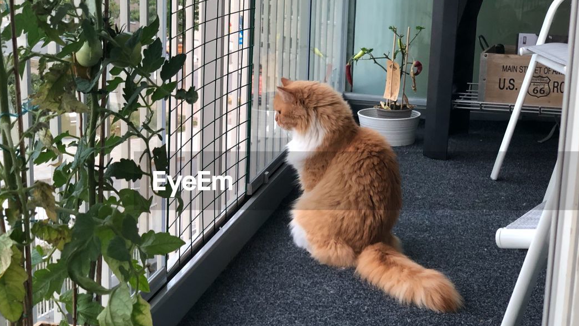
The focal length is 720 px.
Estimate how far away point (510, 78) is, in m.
3.34
